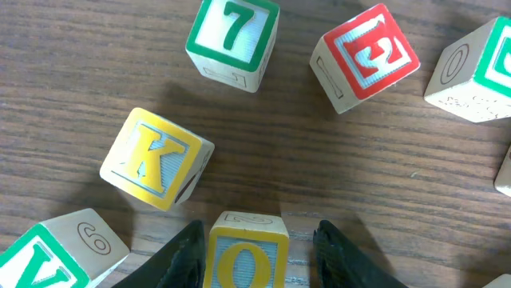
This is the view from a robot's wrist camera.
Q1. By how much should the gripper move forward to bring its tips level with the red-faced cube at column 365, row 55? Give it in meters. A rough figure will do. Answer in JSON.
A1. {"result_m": 0.03}

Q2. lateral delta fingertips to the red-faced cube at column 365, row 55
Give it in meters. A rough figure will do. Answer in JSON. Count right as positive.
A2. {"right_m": 0.04}

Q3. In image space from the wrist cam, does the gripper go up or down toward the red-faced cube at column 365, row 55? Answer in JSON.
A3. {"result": "up"}

